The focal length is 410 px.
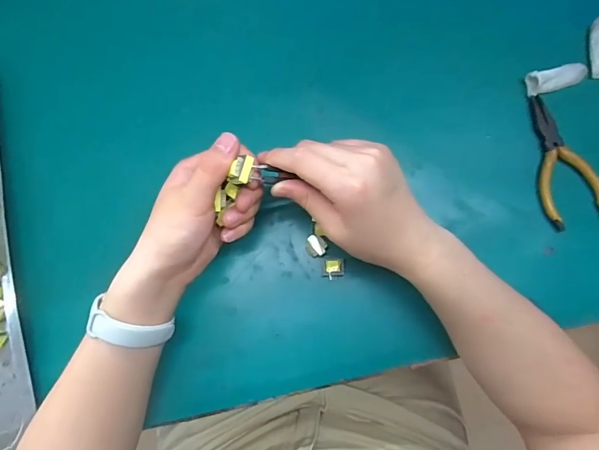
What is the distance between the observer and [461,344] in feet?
1.131

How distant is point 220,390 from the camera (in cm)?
37.0

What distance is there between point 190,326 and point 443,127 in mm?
308

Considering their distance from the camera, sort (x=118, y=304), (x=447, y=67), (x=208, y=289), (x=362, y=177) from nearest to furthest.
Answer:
1. (x=362, y=177)
2. (x=118, y=304)
3. (x=208, y=289)
4. (x=447, y=67)

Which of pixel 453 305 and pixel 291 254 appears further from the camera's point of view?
pixel 291 254

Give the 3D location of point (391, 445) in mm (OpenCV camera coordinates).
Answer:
(98, 236, 447)

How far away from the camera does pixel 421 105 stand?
42.4cm

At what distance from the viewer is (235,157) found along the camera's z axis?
11.49 inches

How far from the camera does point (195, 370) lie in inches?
14.51

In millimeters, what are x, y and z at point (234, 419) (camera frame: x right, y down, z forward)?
(-80, 238, 505)

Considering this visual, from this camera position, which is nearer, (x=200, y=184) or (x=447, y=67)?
(x=200, y=184)

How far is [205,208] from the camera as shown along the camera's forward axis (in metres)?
0.296

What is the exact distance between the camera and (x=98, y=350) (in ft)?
1.006

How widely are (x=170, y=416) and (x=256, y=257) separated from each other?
159 mm

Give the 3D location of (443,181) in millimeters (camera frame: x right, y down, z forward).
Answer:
(140, -42, 407)

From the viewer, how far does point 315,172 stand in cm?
27.5

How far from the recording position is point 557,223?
0.385m

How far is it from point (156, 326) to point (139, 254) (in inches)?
2.40

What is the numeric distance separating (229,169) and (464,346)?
0.237 m

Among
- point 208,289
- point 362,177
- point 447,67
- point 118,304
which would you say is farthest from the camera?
point 447,67

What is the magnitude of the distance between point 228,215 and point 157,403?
188mm

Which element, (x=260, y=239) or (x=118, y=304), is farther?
(x=260, y=239)

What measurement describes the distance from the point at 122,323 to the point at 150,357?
42 millimetres
